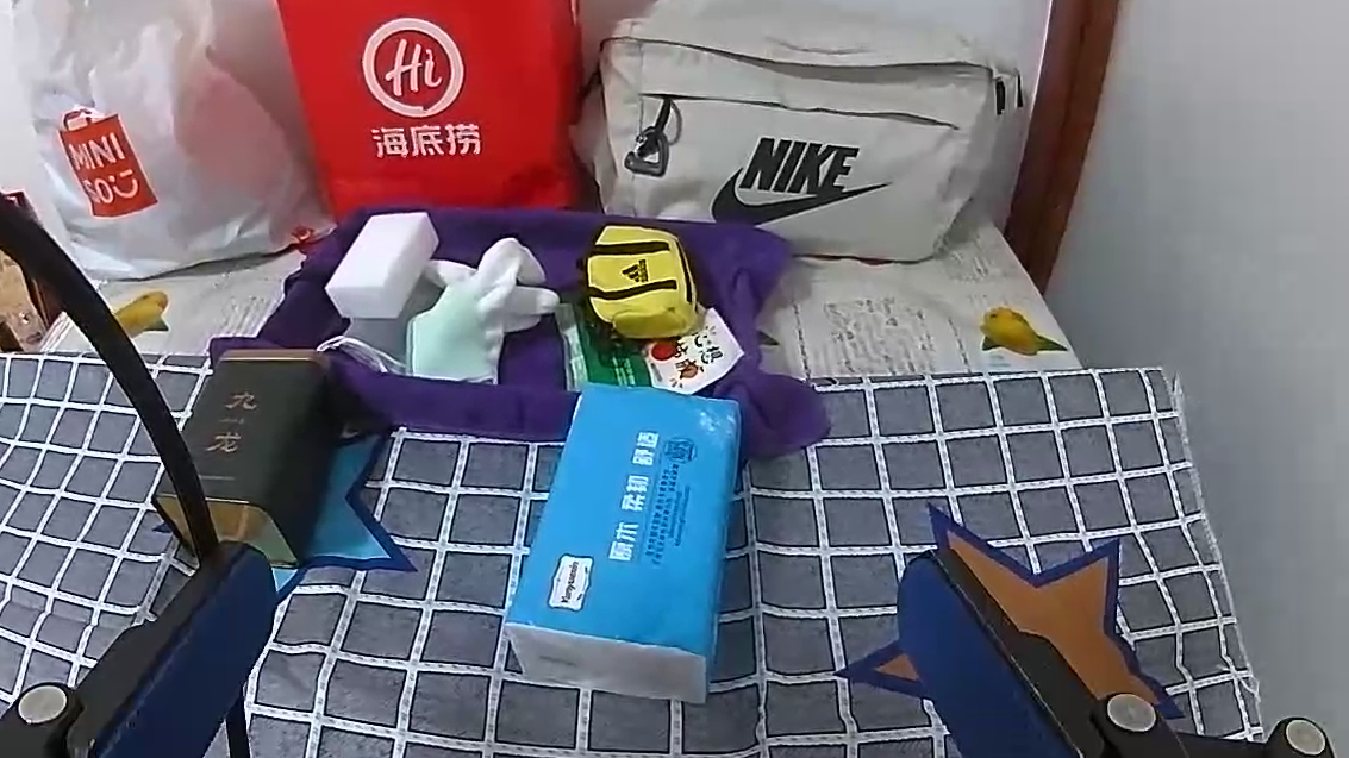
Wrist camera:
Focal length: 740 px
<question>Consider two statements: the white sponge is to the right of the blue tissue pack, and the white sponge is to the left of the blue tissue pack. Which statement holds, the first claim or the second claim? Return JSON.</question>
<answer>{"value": "the second claim"}</answer>
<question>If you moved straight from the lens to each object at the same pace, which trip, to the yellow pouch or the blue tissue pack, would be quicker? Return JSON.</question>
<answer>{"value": "the blue tissue pack"}</answer>
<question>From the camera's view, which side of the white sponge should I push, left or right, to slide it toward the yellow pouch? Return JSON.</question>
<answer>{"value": "left"}</answer>
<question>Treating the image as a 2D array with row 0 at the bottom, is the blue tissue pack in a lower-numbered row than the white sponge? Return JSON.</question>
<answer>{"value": "yes"}</answer>
